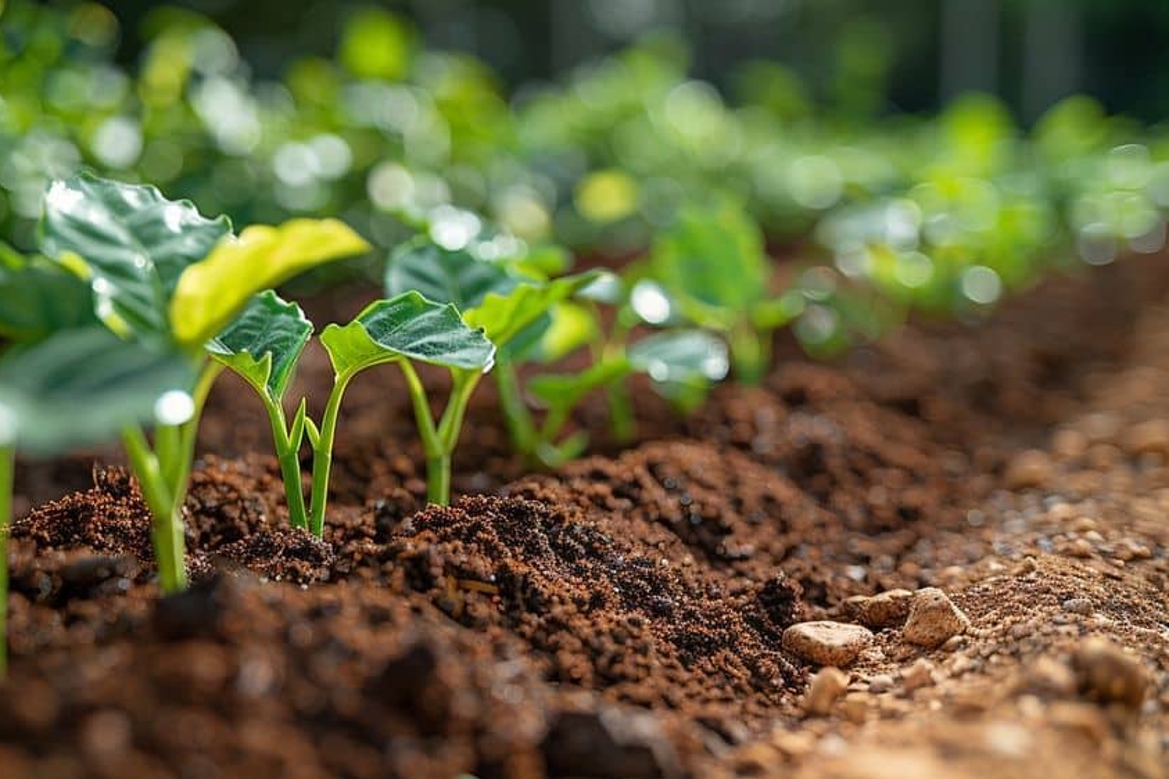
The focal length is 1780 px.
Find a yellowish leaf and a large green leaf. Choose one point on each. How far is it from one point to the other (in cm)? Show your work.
Yellowish leaf: at (254, 270), depth ~ 46.0 cm
Large green leaf: at (39, 388), depth ~ 41.1 cm
Offset across the image ~ 5.3 cm
Depth offset = 46.0 - 41.1 = 4.9 cm
Total distance = sqrt(offset across the image**2 + depth offset**2) = sqrt(5.3**2 + 4.9**2) = 7.2 cm
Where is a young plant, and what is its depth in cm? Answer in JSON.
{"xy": [174, 305], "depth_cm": 46.2}
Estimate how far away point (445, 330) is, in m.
0.508
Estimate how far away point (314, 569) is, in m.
0.515
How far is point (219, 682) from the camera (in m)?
0.413
